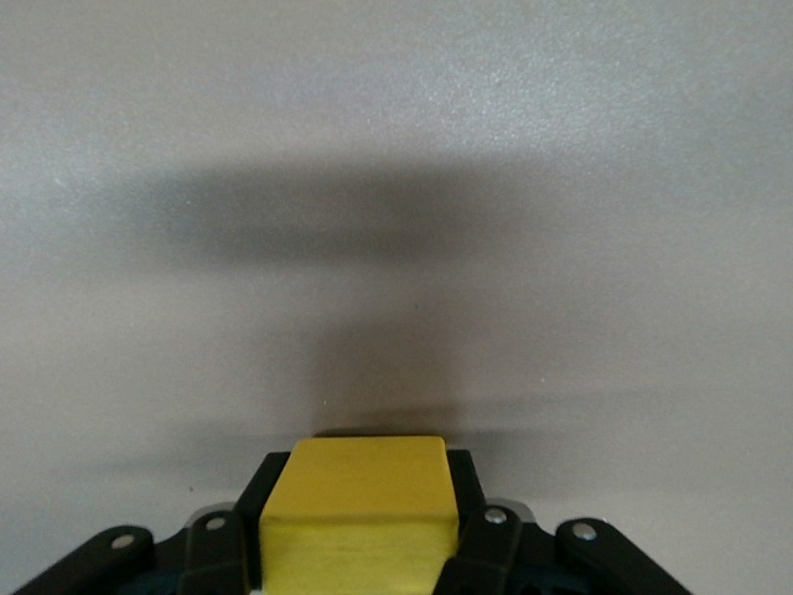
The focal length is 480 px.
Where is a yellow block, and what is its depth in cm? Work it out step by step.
Location: (357, 513)
Edge pixels: (260, 515), (457, 515)
Size in pixels = 457 - 260 = 197 px
True size ~ 4.6 cm
Depth = focal length * true size / size in pixels = 480 * 4.6 / 197 = 11.2 cm
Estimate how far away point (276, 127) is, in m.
0.14
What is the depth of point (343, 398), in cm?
16.2
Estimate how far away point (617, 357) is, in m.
0.15
